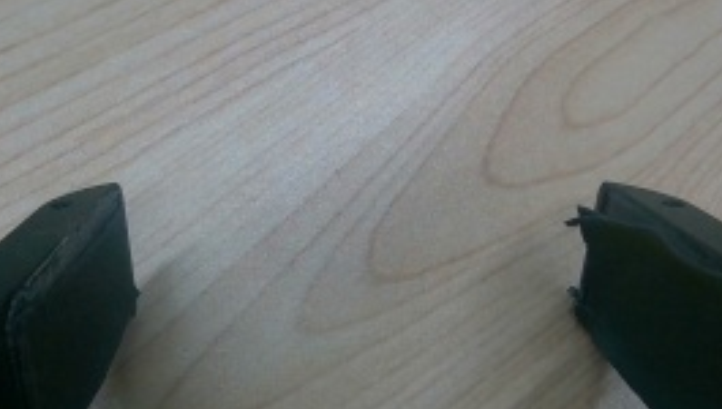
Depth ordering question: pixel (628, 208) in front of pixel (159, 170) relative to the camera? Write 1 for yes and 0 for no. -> 1
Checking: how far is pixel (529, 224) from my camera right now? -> around 11.0 cm
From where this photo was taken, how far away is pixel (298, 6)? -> around 13.2 cm
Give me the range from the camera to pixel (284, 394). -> around 9.2 cm
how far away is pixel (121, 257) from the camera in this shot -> around 8.1 cm
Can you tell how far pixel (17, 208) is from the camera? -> around 10.5 cm
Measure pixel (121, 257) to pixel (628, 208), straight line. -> around 7.1 cm
